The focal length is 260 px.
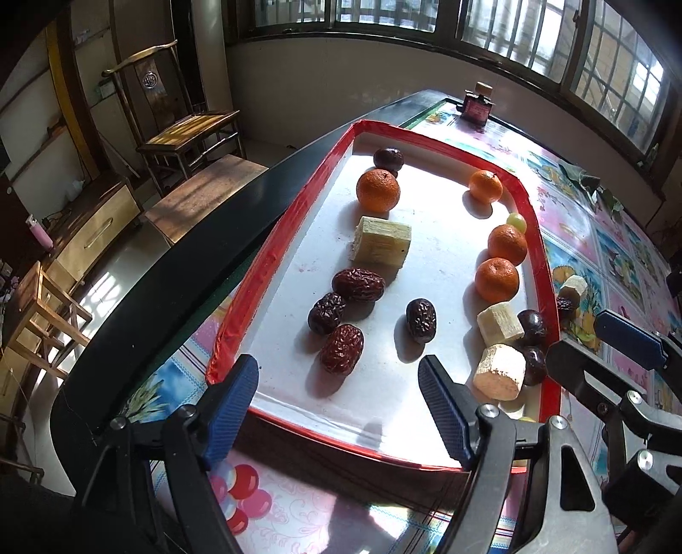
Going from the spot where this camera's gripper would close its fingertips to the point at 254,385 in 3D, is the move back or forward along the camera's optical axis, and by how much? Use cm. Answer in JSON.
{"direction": "back", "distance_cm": 2.3}

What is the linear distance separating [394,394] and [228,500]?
0.113 m

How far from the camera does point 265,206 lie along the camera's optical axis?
0.221 meters

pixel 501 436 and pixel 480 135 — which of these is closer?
pixel 501 436

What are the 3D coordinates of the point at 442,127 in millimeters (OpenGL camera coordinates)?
(177, 273, -360)

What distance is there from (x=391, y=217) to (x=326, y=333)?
118 millimetres

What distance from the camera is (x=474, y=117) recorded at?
1.282ft

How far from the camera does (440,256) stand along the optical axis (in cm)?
19.5

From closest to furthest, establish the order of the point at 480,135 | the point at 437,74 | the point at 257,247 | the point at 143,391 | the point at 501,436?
the point at 501,436 → the point at 143,391 → the point at 257,247 → the point at 480,135 → the point at 437,74

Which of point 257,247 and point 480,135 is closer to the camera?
point 257,247

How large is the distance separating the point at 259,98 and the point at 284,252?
1758 mm

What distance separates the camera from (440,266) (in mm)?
189

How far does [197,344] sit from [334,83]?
1.491 metres

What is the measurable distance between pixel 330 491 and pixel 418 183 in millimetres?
265

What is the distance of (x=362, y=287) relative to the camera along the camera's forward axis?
15.6 centimetres

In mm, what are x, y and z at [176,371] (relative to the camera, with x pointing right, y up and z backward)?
(-103, -53, -139)

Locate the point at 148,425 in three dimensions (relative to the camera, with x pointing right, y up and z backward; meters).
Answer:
(-0.066, -0.047, -0.064)

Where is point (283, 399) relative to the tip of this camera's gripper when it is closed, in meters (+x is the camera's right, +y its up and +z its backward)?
(-0.031, -0.028, -0.006)

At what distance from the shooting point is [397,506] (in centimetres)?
10.5

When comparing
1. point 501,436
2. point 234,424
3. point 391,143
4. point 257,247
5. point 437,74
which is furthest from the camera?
point 437,74

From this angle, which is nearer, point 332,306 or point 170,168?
point 332,306

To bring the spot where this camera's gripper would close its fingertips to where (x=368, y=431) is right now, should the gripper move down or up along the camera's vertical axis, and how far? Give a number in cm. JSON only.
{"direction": "down", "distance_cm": 4.4}

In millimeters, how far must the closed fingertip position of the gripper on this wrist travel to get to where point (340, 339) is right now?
10

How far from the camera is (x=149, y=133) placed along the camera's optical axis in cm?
98.0

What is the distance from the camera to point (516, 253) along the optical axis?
17.3 cm

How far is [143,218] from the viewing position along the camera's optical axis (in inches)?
48.74

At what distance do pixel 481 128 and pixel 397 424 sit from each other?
20.89 inches
